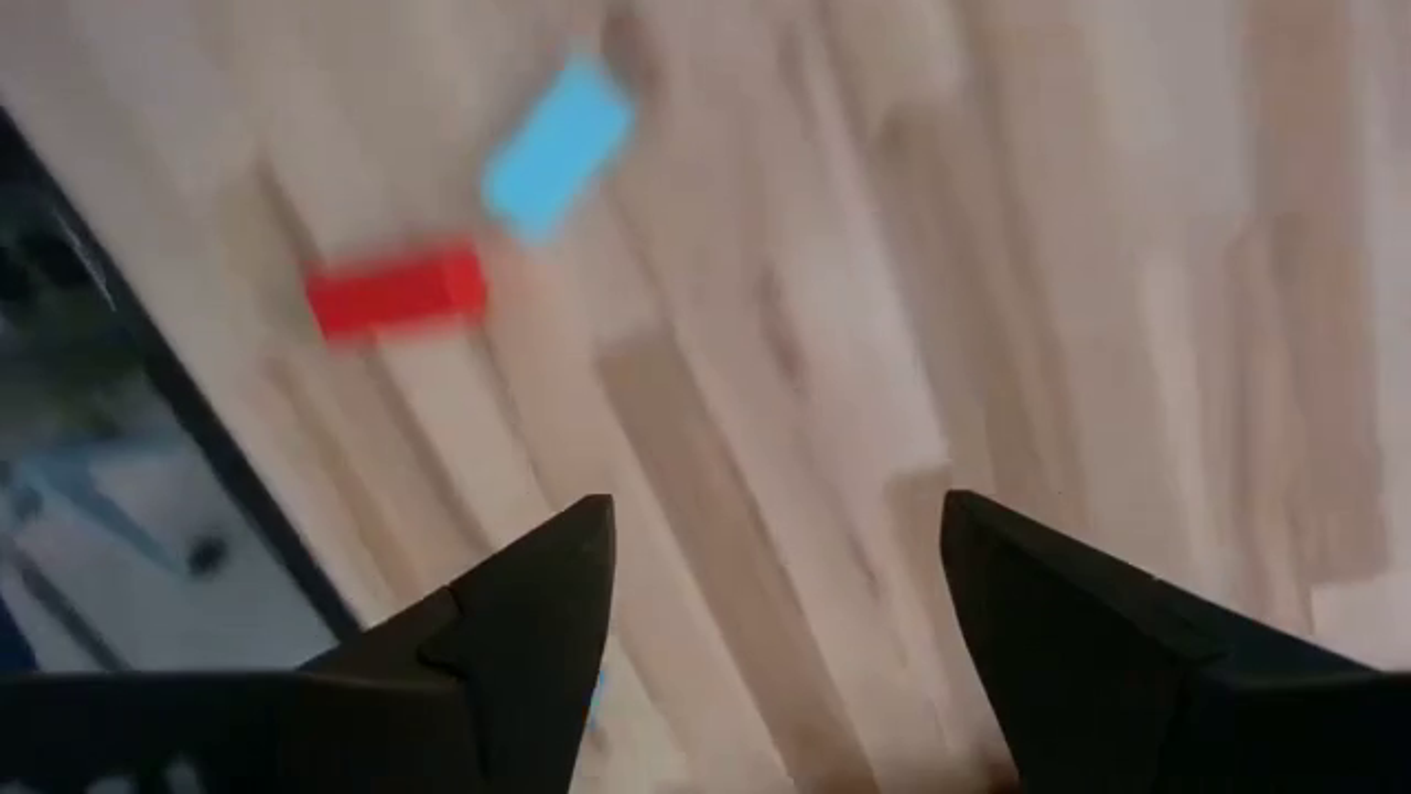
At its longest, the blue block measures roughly 0.066 meters.
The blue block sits 0.268 meters from the camera.
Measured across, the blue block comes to 0.031 meters.
